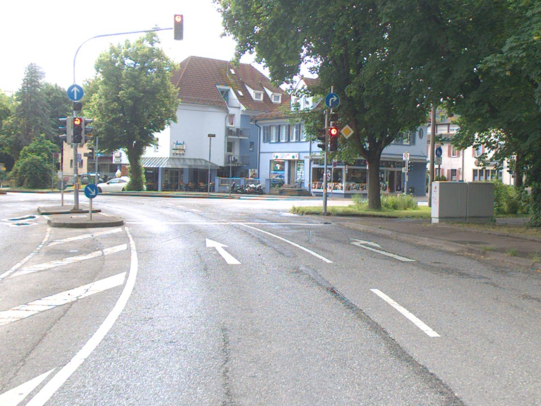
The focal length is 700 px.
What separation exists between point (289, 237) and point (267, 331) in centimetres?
1040

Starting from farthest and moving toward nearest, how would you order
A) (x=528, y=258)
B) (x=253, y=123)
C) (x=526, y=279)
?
(x=253, y=123) → (x=528, y=258) → (x=526, y=279)

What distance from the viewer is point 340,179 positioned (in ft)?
208

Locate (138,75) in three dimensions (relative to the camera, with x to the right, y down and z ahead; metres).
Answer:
(-9.24, -8.51, 49.82)

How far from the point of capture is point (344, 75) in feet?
103

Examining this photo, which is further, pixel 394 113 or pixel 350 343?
pixel 394 113

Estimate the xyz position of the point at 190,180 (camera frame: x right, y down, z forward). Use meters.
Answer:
(-8.64, -2.37, 76.83)

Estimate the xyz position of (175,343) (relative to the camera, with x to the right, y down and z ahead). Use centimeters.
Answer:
(-89, 125, 671)

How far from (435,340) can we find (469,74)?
1151cm

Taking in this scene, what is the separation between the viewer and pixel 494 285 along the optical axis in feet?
32.4

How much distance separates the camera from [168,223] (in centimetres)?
2151

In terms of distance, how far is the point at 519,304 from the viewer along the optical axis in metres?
8.33

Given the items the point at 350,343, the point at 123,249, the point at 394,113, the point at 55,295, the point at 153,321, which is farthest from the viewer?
the point at 394,113

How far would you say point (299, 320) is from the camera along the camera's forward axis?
766 cm

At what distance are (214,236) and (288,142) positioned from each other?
52107 mm

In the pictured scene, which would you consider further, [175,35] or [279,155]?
[279,155]

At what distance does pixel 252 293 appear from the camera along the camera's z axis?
31.0ft

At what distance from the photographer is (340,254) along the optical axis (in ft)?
45.4

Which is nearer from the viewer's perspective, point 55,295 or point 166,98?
point 55,295

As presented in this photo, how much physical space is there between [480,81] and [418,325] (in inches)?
532

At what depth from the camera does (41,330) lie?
7334 mm

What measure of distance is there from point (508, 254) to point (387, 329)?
6497mm

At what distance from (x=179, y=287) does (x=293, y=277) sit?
5.93 ft
